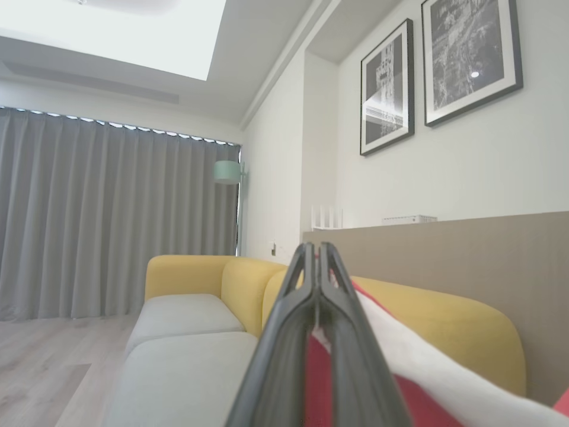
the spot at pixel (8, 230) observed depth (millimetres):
2935
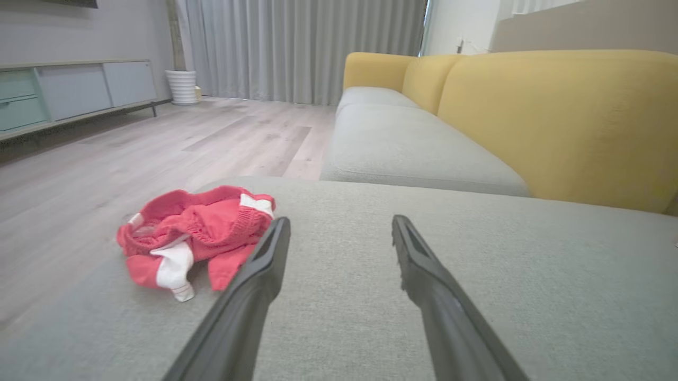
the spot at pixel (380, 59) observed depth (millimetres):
2630
